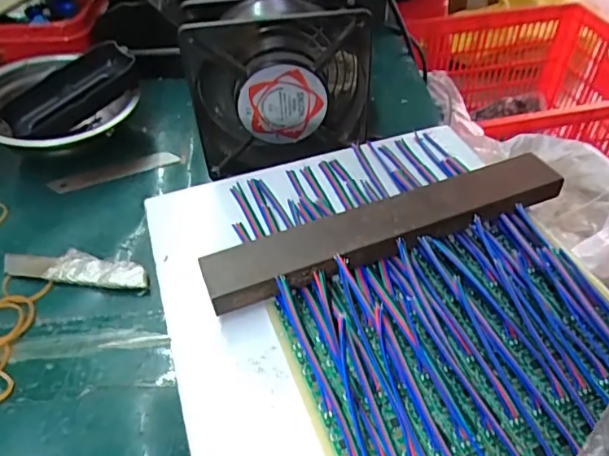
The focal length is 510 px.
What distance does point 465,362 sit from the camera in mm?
239

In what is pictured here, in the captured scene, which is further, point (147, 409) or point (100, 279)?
point (100, 279)

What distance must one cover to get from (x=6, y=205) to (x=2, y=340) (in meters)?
0.121

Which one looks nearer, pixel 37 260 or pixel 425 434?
pixel 425 434

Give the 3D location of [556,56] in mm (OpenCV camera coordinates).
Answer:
(730, -497, 1478)

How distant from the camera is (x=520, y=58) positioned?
1.573m

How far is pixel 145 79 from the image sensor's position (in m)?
0.483

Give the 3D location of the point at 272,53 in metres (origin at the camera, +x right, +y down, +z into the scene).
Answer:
(-0.021, -0.114, 0.334)

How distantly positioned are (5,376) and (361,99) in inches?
10.80

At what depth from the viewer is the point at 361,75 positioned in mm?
339

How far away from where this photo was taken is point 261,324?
0.258m

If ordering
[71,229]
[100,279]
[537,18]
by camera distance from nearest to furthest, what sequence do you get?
[100,279] → [71,229] → [537,18]

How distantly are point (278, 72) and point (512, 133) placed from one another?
2.625 ft

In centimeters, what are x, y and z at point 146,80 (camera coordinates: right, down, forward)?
(-14.9, -14.0, 48.2)

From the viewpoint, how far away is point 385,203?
0.284 meters

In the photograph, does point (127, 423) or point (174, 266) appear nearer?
point (127, 423)

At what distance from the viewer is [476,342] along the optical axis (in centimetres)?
24.4

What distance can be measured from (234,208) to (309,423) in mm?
142

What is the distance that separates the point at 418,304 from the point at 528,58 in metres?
1.630

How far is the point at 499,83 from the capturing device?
159.7 cm

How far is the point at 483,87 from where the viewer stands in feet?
5.151

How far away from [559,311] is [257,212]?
173 millimetres

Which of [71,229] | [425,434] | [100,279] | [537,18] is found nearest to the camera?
[425,434]
